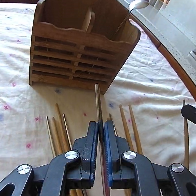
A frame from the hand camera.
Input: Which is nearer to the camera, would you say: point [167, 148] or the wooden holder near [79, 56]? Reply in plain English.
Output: The wooden holder near [79, 56] sits closer.
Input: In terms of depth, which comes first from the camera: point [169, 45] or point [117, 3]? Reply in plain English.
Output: Point [117, 3] is closest.
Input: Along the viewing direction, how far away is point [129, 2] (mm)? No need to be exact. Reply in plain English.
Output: 688 mm, roughly.
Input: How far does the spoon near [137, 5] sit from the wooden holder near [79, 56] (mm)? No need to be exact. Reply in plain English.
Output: It's about 135 mm.
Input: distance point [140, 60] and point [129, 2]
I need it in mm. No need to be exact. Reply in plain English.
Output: About 467 mm, straight-line.
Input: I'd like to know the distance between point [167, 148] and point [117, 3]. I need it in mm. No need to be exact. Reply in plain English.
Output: Just about 275 mm.
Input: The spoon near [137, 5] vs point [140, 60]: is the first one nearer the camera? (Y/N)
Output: Y
